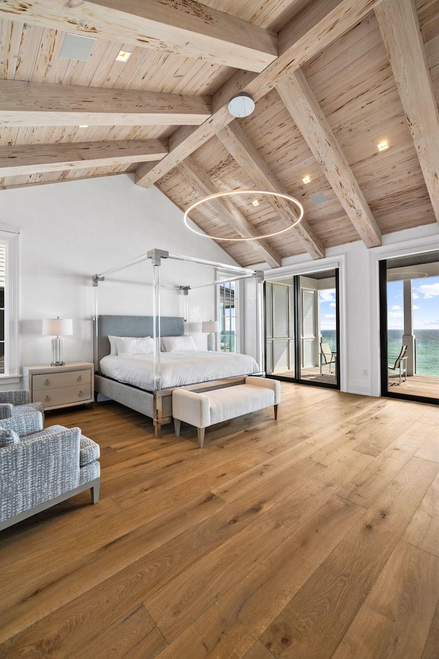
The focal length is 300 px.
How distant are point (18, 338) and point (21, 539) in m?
3.22

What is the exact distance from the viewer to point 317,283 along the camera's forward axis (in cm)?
620

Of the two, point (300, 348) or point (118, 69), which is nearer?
point (118, 69)

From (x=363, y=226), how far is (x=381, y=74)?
6.51ft

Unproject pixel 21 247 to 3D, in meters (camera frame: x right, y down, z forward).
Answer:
(-2.81, -1.16, 4.23)

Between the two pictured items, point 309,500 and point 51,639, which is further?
point 309,500

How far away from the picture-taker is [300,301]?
20.8ft

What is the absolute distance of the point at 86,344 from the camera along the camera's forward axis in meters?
4.89

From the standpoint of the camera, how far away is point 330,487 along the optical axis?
7.16 ft

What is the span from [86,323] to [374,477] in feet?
14.5

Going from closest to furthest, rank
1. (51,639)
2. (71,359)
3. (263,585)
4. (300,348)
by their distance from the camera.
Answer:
(51,639) → (263,585) → (71,359) → (300,348)

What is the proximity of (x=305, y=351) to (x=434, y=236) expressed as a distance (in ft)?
9.86

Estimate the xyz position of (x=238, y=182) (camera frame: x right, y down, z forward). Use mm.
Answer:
(324, -2531, 5125)

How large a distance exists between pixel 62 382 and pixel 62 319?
2.94 feet

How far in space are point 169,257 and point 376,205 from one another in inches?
135

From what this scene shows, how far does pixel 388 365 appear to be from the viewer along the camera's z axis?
202 inches

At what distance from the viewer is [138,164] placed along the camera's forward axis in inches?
205

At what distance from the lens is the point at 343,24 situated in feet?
8.12

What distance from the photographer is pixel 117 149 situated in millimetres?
3963

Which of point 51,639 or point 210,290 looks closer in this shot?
point 51,639

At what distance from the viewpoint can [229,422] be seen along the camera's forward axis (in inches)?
146

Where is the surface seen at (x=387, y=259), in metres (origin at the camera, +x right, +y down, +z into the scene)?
(2.80, -1.17, 4.95)

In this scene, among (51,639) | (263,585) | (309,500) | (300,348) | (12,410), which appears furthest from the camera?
(300,348)
